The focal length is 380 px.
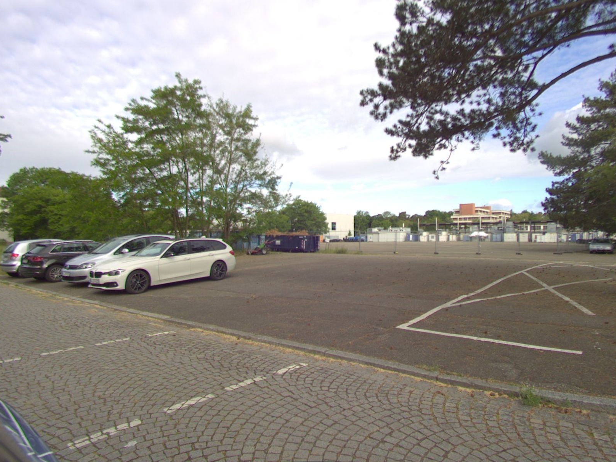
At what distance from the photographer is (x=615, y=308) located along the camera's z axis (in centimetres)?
697

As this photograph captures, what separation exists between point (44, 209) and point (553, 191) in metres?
81.4

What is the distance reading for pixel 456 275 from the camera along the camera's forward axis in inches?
485

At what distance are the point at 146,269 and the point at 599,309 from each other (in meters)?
10.7

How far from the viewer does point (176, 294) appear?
34.4 ft

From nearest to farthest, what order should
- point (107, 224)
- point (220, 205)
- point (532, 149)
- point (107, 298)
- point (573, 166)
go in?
point (107, 298), point (532, 149), point (107, 224), point (220, 205), point (573, 166)

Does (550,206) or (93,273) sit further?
(550,206)

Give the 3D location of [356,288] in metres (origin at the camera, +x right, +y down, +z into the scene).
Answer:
(1.33, 1.52, 10.42)

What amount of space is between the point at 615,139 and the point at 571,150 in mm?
11581

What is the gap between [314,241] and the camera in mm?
35229

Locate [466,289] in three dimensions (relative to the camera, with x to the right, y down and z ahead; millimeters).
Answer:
(4071, 1464, 9767)

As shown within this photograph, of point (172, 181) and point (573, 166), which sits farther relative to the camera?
point (573, 166)

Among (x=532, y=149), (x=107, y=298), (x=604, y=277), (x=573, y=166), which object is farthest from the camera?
(x=573, y=166)

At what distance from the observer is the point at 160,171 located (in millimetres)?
22175

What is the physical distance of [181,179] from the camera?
65.8 feet

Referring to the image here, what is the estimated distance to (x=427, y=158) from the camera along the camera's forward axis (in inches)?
452

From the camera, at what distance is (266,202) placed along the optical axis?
23.8 metres

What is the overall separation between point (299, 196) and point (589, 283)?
17708 millimetres

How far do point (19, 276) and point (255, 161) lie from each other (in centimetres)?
1533

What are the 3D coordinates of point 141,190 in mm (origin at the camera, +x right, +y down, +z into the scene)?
(-8911, -2089, 20798)

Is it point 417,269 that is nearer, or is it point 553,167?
point 417,269

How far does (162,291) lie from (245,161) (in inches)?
650

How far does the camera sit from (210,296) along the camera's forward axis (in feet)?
33.2
